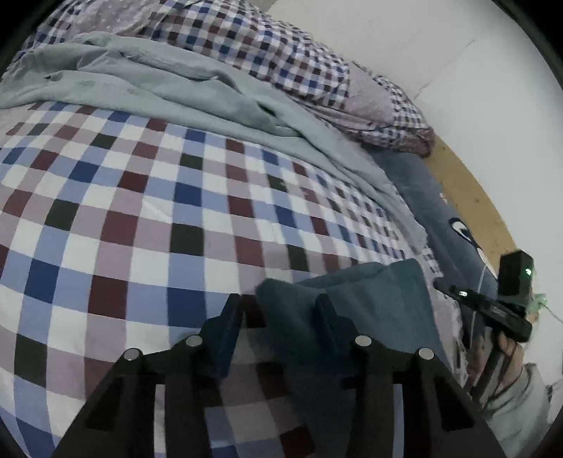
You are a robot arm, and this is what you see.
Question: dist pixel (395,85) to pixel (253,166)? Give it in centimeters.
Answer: Around 107.5 cm.

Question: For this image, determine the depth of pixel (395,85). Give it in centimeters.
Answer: Around 75.0 cm.

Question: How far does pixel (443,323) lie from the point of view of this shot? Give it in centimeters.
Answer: Around 37.5 cm.

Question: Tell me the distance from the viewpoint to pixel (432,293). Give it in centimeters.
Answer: Around 45.0 cm.

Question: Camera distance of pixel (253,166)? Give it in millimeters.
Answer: Around 237 mm.

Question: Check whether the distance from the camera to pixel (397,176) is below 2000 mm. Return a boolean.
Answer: True

